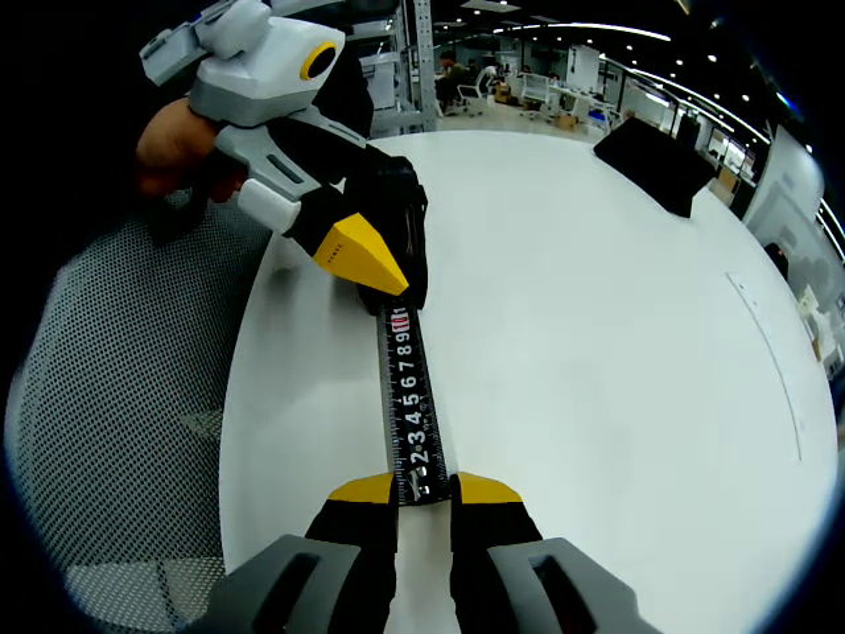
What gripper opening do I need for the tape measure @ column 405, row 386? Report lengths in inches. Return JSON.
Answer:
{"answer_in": 0.9}
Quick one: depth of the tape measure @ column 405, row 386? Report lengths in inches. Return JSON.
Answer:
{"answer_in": 5.2}
